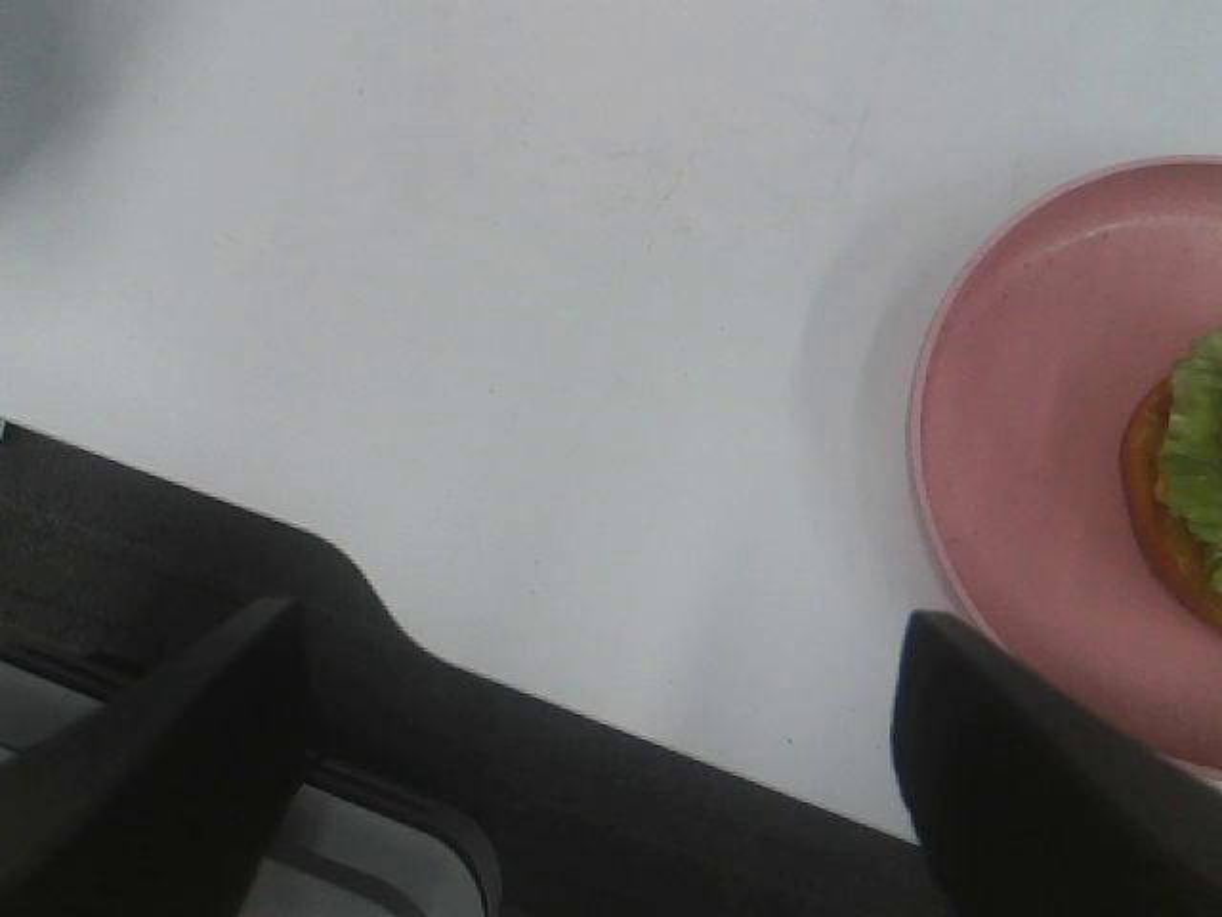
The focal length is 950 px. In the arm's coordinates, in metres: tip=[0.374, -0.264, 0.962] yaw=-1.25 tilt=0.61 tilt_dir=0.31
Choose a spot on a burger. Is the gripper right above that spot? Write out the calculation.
Burger: pixel (1188, 480)
Spot straight below the gripper: (590, 666)
Gap right in the image ≈ 0.175 m
Gap up in the image ≈ 0.055 m
Image right, in the arm's axes = (cos(yaw), sin(yaw)) = (cos(-1.25), sin(-1.25)) = (0.315, -0.949)
Image up, in the arm's axes = (-sin(yaw), cos(yaw)) = (0.949, 0.315)
Move = gap right × image right + gap up × image up = 0.175 × (0.315, -0.949) + 0.055 × (0.949, 0.315) = (0.107, -0.149) m
Goal = tip + move = (0.374, -0.264) + (0.107, -0.149) = (0.481, -0.413) m
Length of the move = √(0.107² + (-0.149)²) = 0.183 m
Lined up (within 0.02 m)? 0.183 ≥ 0.02, so no
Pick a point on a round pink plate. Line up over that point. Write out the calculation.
Round pink plate: pixel (1032, 440)
Spot straight below the gripper: (590, 666)
Gap right in the image ≈ 0.146 m
Gap up in the image ≈ 0.074 m
Image right, in the arm's axes = (cos(yaw), sin(yaw)) = (cos(-1.25), sin(-1.25)) = (0.315, -0.949)
Image up, in the arm's axes = (-sin(yaw), cos(yaw)) = (0.949, 0.315)
Move = gap right × image right + gap up × image up = 0.146 × (0.315, -0.949) + 0.074 × (0.949, 0.315) = (0.116, -0.115) m
Goal = tip + move = (0.374, -0.264) + (0.116, -0.115) = (0.490, -0.379) m
Length of the move = √(0.116² + (-0.115)²) = 0.163 m
Lined up before the move (within 0.02 m)? 0.163 ≥ 0.02, so no
